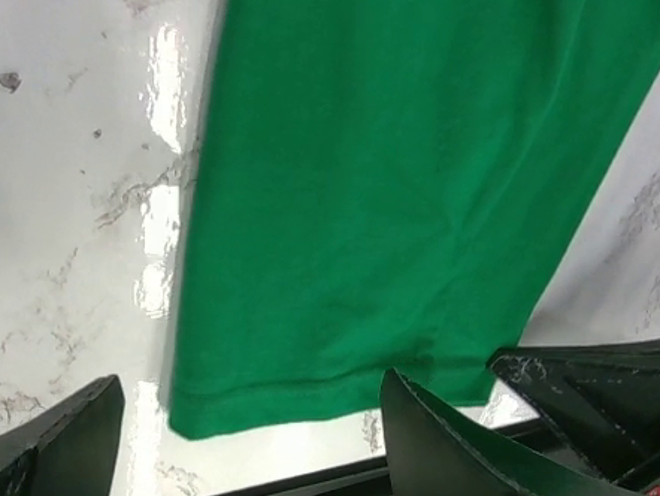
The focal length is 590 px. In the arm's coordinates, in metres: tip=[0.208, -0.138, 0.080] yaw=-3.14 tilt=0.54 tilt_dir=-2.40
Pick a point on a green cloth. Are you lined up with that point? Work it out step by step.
Green cloth: pixel (420, 115)
Going straight down, the gripper lands at: (166, 271)
Offset right in the picture ≈ 0.097 m
Offset up in the picture ≈ 0.046 m
Picture right, in the arm's axes = (cos(yaw), sin(yaw)) = (cos(-3.14), sin(-3.14)) = (-1.000, -0.002)
Picture up, in the arm's axes = (-sin(yaw), cos(yaw)) = (0.002, -1.000)
Move = offset right × picture right + offset up × picture up = 0.097 × (-1.000, -0.002) + 0.046 × (0.002, -1.000) = (-0.097, -0.046) m
Target = tip + move = (0.208, -0.138) + (-0.097, -0.046) = (0.111, -0.184) m
Length of the move = √((-0.097)² + (-0.046)²) = 0.107 m
Lined up (within 0.02 m)? 0.107 ≥ 0.02, so no
